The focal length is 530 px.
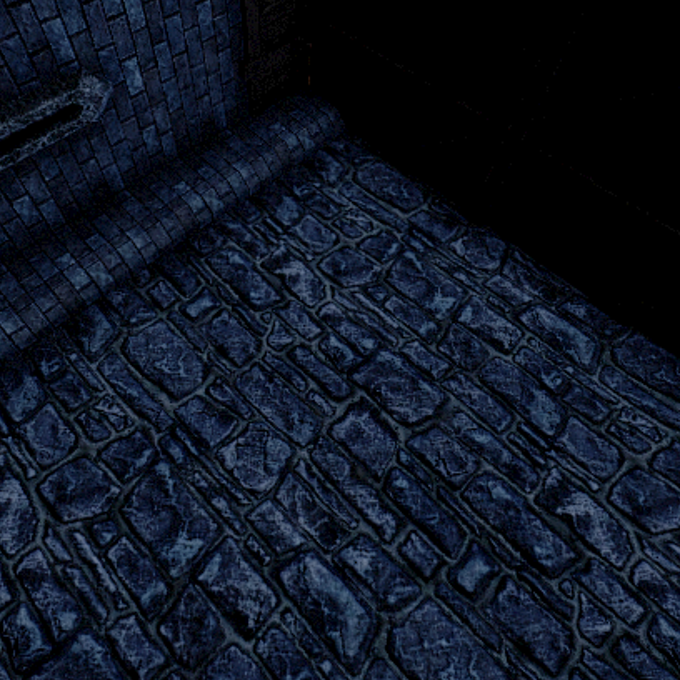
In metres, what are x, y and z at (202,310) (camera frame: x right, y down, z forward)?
(-1.48, -0.33, 5.58)

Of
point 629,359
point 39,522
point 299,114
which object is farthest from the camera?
point 299,114

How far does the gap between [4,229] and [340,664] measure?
4.86m

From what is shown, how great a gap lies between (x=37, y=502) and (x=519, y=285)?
5.20 metres

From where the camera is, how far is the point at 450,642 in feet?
14.8

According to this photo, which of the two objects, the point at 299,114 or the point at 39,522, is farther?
the point at 299,114

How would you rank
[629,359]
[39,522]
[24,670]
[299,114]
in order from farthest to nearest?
[299,114], [629,359], [39,522], [24,670]

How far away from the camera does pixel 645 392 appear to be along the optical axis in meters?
5.60

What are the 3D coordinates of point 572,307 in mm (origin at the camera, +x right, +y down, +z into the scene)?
(2495, -396, 5977)

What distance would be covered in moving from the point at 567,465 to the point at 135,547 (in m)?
3.85

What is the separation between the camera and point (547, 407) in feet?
17.8

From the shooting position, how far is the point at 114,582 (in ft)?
14.6

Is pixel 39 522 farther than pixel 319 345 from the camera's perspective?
No

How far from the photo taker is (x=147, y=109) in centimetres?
524

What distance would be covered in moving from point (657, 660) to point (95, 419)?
499 cm

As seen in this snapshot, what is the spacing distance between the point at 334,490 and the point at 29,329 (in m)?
3.33

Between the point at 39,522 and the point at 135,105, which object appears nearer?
the point at 39,522

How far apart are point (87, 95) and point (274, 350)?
3008 mm

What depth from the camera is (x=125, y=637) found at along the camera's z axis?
4310 millimetres

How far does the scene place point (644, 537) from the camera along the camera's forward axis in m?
4.99

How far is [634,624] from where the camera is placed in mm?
4701

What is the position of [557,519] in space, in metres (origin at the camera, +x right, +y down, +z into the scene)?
(1.85, 1.49, 4.99)

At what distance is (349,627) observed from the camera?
449 cm
